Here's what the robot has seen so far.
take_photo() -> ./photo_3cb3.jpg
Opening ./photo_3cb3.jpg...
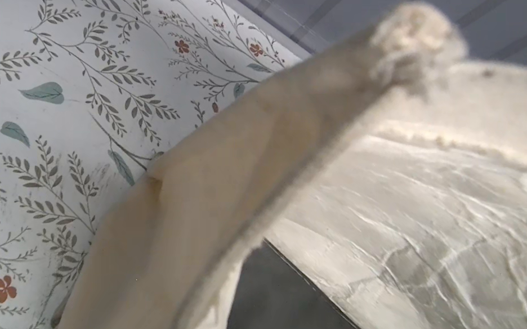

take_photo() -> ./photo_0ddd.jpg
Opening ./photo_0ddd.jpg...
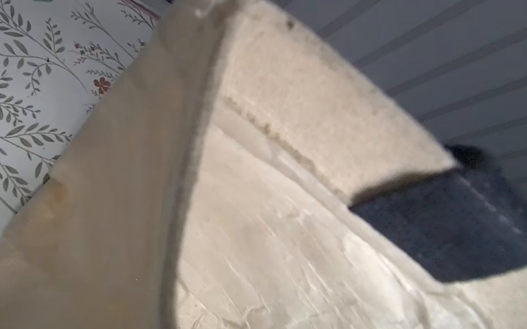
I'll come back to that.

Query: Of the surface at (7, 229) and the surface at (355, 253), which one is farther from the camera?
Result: The surface at (7, 229).
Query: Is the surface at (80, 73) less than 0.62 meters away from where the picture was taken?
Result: Yes.
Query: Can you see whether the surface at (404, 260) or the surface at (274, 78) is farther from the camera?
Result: The surface at (404, 260).
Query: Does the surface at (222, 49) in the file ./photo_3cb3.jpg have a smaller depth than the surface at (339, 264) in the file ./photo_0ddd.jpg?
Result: No.
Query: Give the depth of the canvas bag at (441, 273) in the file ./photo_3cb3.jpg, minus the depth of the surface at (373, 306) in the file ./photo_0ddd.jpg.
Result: 0.068 meters.
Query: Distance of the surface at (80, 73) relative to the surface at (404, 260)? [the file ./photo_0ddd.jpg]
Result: 0.274 meters.
